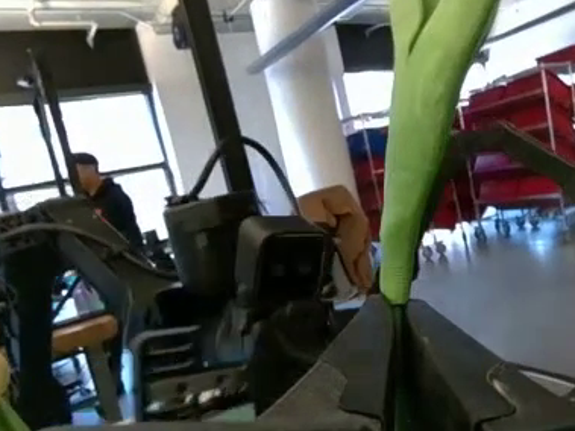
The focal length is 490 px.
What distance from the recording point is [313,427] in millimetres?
35

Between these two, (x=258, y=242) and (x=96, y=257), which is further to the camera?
(x=96, y=257)

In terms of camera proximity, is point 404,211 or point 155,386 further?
point 155,386

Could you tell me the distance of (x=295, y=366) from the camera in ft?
0.856

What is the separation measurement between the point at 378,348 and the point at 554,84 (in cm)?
568.2

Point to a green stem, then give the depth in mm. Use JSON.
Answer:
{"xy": [431, 97], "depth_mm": 89}

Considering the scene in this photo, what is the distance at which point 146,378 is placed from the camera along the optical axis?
0.255m

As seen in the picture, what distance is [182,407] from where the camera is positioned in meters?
0.259

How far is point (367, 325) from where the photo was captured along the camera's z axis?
0.288ft

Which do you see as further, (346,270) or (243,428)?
(346,270)

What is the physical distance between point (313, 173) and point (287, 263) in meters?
4.204

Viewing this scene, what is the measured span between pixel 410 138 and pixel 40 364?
0.648 m

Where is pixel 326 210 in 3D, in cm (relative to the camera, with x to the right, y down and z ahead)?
(21.8, -2.6, 264.5)

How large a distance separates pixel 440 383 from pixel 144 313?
0.359 metres

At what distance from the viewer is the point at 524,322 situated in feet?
9.755

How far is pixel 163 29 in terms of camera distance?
4715 millimetres

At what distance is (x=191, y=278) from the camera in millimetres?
359

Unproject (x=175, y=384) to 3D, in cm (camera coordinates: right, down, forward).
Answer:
(-5.7, 8.7, 25.7)
